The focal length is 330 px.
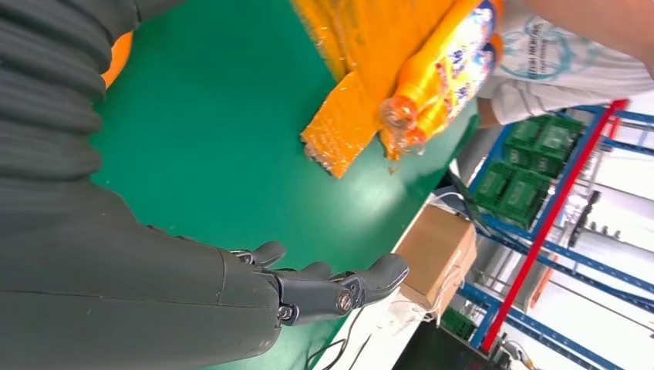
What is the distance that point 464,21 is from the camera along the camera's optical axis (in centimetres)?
49.8

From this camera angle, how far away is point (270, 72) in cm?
36.0

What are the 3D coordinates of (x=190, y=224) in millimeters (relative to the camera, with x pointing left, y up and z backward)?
(149, -40, -364)

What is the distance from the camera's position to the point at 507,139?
8.004 feet

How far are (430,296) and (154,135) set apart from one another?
2.051ft

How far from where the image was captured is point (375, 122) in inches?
19.93

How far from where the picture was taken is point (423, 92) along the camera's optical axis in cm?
47.5

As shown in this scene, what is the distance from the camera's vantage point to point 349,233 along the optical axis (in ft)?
1.951

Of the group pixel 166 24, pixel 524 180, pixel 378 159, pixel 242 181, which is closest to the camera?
pixel 166 24

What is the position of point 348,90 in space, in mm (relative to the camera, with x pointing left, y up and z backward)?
(-31, 131, -441)

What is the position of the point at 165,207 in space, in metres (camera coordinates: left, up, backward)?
(0.163, -0.019, -0.337)

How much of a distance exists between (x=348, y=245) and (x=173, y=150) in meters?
0.371

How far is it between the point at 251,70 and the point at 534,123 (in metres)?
2.631

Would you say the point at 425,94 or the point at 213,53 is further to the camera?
the point at 425,94

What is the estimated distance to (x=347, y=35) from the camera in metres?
0.409

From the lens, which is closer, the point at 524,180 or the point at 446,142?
the point at 446,142

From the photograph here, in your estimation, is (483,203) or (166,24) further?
(483,203)

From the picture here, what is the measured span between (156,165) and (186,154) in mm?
30

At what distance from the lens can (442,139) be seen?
708 mm

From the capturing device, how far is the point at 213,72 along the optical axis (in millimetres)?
318

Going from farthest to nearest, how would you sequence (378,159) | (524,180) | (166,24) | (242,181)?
(524,180) → (378,159) → (242,181) → (166,24)

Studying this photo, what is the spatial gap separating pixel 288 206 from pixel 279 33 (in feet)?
0.718

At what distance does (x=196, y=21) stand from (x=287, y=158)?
0.607 feet
